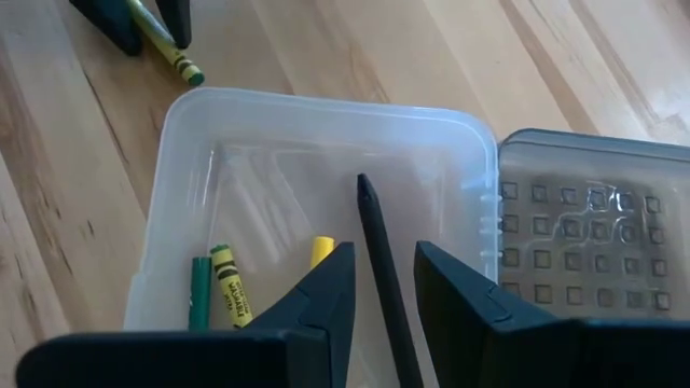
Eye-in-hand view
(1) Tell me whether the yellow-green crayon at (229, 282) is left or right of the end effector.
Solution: left
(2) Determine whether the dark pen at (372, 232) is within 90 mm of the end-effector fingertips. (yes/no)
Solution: yes
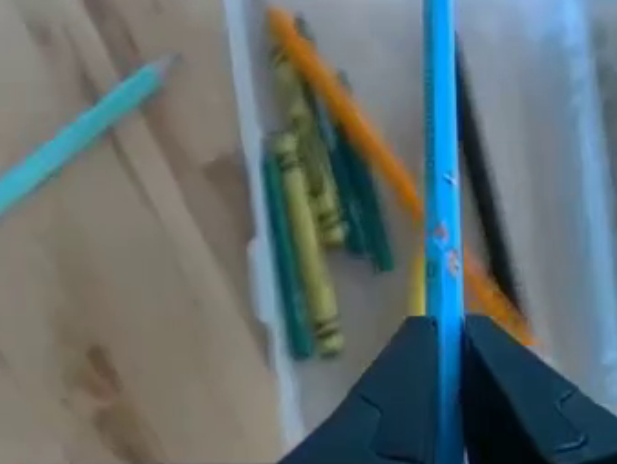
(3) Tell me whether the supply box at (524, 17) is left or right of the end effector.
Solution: right
